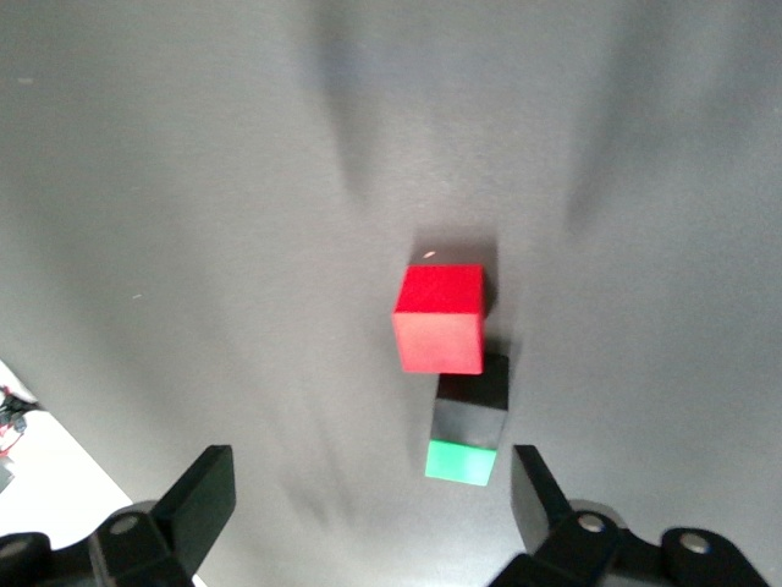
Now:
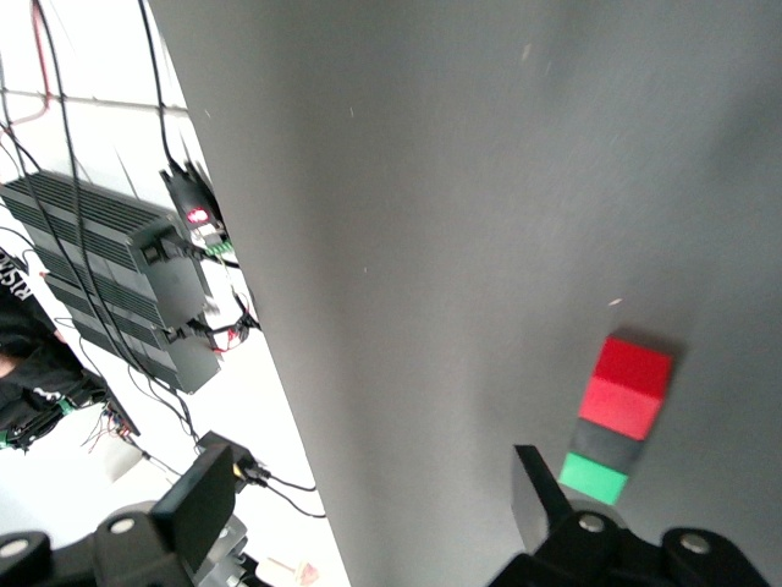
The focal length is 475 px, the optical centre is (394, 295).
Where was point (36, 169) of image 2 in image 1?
out of view
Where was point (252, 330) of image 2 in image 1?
[28, 414]
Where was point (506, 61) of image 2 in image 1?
out of view
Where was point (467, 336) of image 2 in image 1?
[287, 343]
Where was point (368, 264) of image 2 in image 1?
[138, 287]
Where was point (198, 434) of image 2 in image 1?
hidden
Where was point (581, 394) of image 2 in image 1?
[431, 372]
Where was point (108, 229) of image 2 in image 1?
out of view
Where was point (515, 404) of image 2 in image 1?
[366, 405]
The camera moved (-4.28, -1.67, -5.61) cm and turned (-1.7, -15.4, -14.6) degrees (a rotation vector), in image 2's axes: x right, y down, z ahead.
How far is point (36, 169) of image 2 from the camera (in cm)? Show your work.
In image 1: out of view, so can't triangulate
Depth: about 55.2 cm
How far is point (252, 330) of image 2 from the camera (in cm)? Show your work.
In image 1: (28, 414)
Lens distortion: small
Without the rotation = (28, 414) rotated by (1.7, 15.4, 14.6) degrees = (187, 316)
Shift in x = 187 - 252 = -65 px
Pixels from centre = 187 - 394 = -207 px
Depth = (focal length * move right - pixels from centre * move ahead) / shift = (475 * (-4.28) - (-207) * (-5.61)) / (-65) = (-2033 - 1161.27) / (-65) = -3194.27 / (-65) = 49.1 cm
